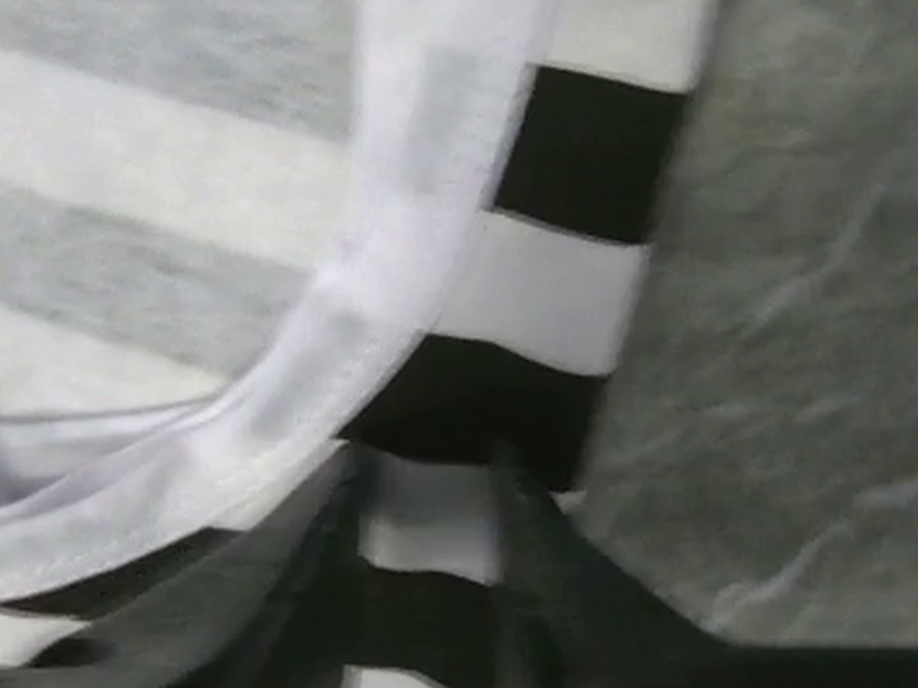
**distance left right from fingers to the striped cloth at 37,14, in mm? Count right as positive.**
-54

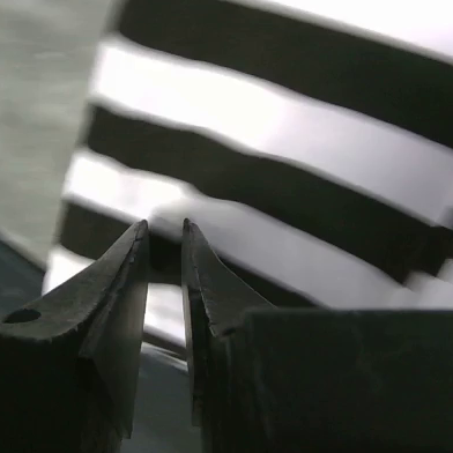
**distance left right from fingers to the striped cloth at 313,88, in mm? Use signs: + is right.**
42

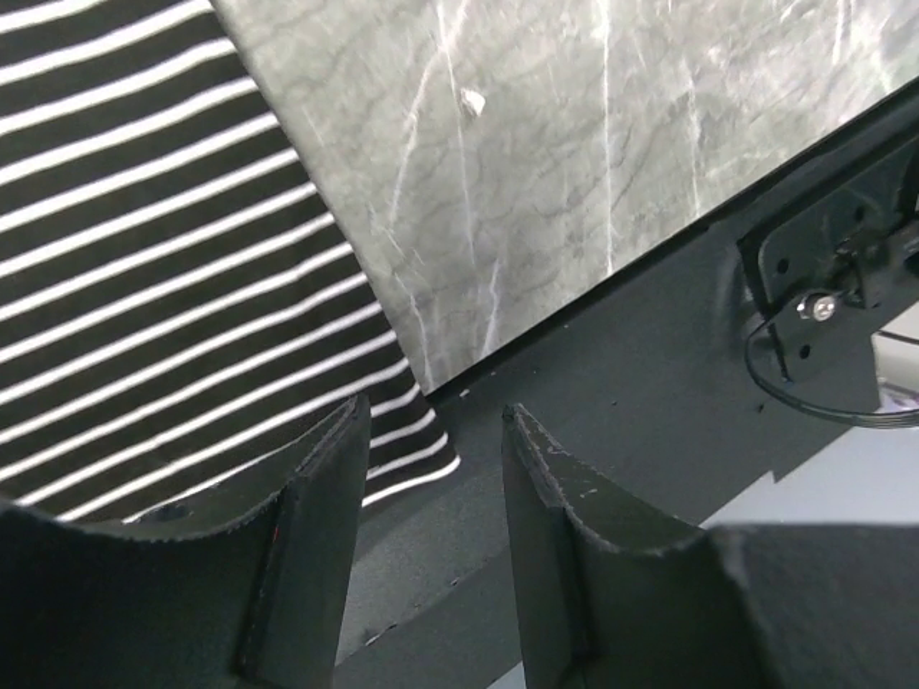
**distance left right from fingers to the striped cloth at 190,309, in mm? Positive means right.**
-69

